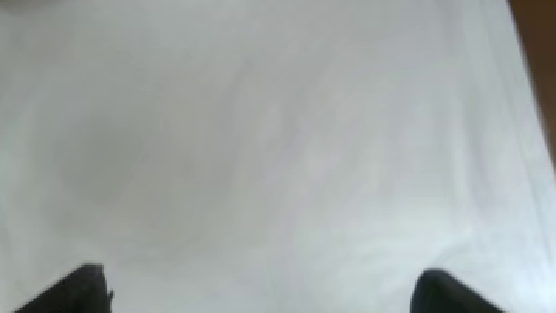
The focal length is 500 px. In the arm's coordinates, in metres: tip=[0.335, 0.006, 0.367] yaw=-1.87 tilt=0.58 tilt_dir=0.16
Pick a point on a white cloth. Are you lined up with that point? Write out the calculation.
White cloth: at (223, 115)
Where the gripper would land: (375, 179)
Offset right in the picture ≈ -0.151 m
Offset up in the picture ≈ 0.061 m
Picture right, in the arm's axes = (cos(yaw), sin(yaw)) = (cos(-1.87), sin(-1.87)) = (-0.295, -0.956)
Picture up, in the arm's axes = (-sin(yaw), cos(yaw)) = (0.956, -0.295)
Move = offset right × picture right + offset up × picture up = -0.151 × (-0.295, -0.956) + 0.061 × (0.956, -0.295) = (0.103, 0.126) m
Goal = tip + move = (0.335, 0.006) + (0.103, 0.126) = (0.438, 0.132) m
Length of the move = √(0.103² + 0.126²) = 0.163 m
Lined up (within 0.02 m)? 0.163 ≥ 0.02, so no
